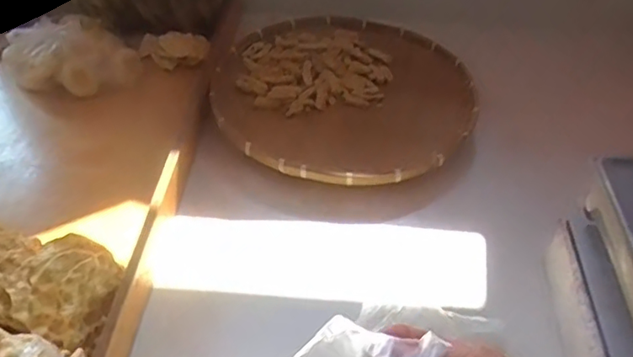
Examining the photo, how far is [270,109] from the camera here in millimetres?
1088

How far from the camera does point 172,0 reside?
1.239 meters

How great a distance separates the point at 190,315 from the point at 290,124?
1.403ft

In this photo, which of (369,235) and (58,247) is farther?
(369,235)

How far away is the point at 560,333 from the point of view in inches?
30.34

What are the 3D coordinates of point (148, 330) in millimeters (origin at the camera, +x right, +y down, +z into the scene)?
(-224, 203, 770)

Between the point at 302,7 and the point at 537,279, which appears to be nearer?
the point at 537,279

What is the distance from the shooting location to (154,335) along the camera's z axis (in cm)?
76.4

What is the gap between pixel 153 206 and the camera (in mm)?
837

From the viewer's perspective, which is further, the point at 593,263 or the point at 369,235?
the point at 369,235

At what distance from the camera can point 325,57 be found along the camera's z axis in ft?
3.850

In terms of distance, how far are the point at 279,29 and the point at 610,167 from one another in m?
0.746

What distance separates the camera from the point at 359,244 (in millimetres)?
871

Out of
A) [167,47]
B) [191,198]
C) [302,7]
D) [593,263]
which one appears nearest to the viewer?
[593,263]

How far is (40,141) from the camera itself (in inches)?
40.55

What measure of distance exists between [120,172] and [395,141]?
1.548 ft

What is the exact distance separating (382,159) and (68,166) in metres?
0.541

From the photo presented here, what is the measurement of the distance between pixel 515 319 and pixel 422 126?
0.366 metres

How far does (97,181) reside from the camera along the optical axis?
0.969 metres

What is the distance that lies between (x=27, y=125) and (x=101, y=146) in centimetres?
15.9

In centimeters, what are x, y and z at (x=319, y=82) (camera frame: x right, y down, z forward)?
(0.6, -18.6, 112.7)

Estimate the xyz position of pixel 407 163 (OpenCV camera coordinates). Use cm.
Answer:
(15.2, -2.5, 96.1)

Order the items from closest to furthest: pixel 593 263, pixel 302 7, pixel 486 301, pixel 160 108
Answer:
pixel 593 263
pixel 486 301
pixel 160 108
pixel 302 7
